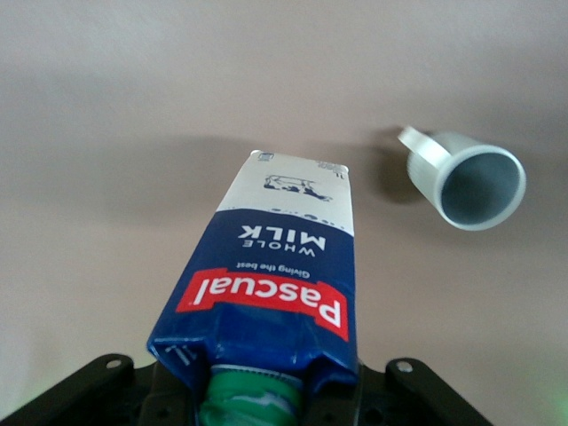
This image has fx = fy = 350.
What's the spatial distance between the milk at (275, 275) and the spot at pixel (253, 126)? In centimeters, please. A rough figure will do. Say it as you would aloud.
thirty centimetres

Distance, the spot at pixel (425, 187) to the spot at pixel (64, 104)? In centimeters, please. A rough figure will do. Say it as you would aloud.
forty-one centimetres

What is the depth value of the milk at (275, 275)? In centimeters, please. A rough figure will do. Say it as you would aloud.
twelve centimetres

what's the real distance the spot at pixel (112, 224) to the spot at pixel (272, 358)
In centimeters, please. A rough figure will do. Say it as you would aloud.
forty-one centimetres

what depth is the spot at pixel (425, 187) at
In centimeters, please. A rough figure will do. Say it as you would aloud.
thirty-six centimetres

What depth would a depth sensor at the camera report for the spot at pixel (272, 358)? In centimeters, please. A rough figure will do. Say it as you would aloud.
nine centimetres

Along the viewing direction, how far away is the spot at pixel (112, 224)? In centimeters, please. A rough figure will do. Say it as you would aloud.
forty-four centimetres

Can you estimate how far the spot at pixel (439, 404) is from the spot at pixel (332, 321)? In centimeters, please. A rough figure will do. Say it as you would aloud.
four centimetres

